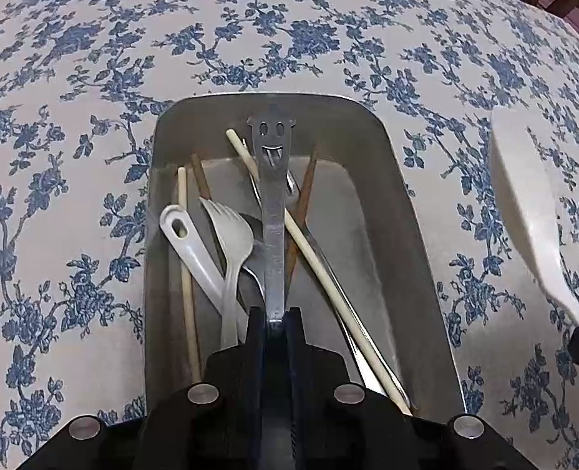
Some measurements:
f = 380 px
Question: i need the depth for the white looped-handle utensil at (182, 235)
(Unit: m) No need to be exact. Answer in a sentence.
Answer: In this image, the depth of the white looped-handle utensil at (182, 235) is roughly 0.19 m.

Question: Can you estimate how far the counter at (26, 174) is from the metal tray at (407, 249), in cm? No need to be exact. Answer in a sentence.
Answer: As the crow flies, the metal tray at (407, 249) to the counter at (26, 174) is 25 cm.

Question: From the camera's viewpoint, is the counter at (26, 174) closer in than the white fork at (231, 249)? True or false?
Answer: False.

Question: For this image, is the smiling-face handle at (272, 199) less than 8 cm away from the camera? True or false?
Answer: False.

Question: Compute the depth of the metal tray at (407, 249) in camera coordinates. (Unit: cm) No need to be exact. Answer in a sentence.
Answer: The metal tray at (407, 249) appears at a camera distance of 18 cm.

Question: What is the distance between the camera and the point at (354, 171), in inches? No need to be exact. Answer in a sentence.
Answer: The point at (354, 171) has a depth from the camera of 9 in.

